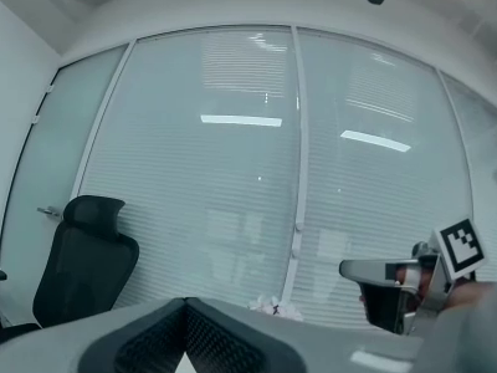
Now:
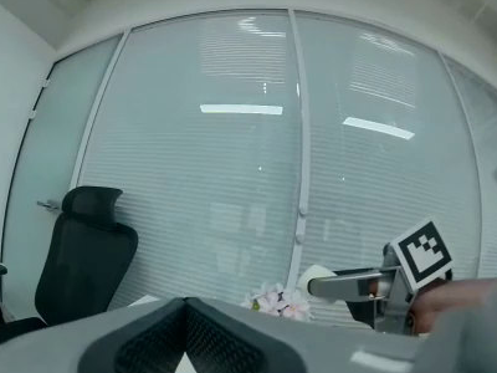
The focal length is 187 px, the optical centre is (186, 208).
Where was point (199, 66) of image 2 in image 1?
[200, 78]
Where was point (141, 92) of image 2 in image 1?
[143, 102]
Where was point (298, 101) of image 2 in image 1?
[298, 114]
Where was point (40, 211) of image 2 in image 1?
[40, 218]
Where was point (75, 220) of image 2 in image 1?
[76, 229]
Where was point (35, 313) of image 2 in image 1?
[33, 320]
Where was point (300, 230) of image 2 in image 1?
[295, 244]
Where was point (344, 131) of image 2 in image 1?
[342, 143]
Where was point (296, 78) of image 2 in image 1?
[296, 92]
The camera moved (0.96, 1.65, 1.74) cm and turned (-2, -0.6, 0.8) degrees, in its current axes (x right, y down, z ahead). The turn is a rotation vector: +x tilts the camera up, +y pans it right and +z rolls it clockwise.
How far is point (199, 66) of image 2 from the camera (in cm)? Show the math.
In image 1: (200, 78)
Lens distortion: too large to triangulate
Depth ≈ 83.4 cm
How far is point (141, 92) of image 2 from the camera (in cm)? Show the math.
In image 1: (143, 102)
Lens distortion: too large to triangulate
Depth ≈ 91.9 cm
